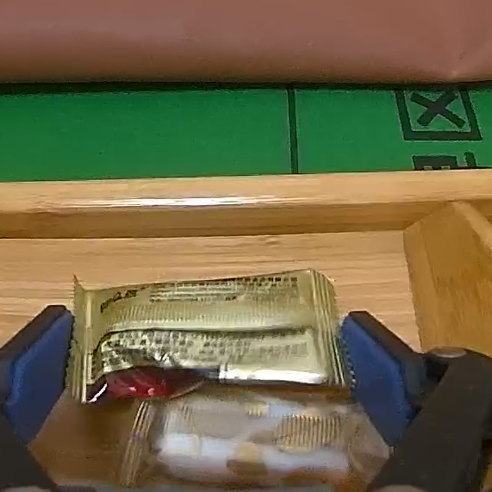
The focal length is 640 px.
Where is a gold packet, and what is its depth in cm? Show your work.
Pixel: (208, 334)
Endpoints: (203, 280), (207, 380)
Span in pixels = √((207 − 203)² + (380 − 280)²) = 100 px
Real span ≈ 2.3 cm
Depth = focal length × real span ÷ span in pixels = 640 × 2.3 ÷ 100 = 14.7 cm
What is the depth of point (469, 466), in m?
0.063
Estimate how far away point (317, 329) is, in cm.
14.4
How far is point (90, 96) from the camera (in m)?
0.262
